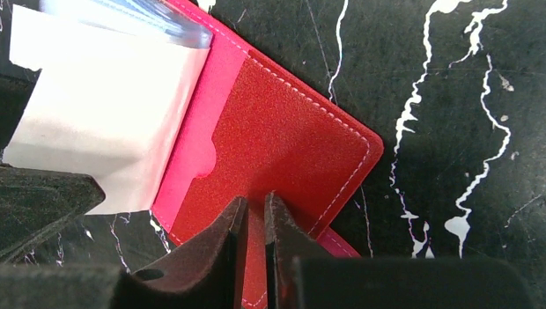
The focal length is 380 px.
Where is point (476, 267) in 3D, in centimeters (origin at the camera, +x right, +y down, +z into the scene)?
(1.8, 1.0, 3.3)

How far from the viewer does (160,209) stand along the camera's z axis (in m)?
0.192

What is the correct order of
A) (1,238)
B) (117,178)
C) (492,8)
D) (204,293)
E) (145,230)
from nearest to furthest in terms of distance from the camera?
(204,293) → (492,8) → (1,238) → (117,178) → (145,230)

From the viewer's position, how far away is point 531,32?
96 mm

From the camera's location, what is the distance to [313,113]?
0.432 feet

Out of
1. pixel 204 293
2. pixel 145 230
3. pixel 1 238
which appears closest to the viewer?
pixel 204 293

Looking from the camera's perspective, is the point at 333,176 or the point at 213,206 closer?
the point at 333,176

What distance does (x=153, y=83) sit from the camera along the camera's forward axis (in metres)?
0.148

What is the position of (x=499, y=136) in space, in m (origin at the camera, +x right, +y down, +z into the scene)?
(0.064, -0.005, 0.106)

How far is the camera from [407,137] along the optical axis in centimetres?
12.0

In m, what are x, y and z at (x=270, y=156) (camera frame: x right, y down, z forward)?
(-0.001, 0.001, 0.146)

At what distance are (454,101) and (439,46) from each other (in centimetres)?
1.6

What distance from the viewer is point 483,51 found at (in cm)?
10.2

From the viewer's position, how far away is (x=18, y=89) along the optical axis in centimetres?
17.4

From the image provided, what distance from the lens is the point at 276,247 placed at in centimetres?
9.1

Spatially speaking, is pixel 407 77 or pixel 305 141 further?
pixel 305 141

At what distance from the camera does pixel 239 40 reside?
0.140 meters

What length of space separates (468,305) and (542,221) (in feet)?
0.319

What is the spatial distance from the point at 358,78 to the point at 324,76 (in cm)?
1.2

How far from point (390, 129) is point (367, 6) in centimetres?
3.8

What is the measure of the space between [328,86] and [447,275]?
0.335 ft

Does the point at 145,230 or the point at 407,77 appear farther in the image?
the point at 145,230
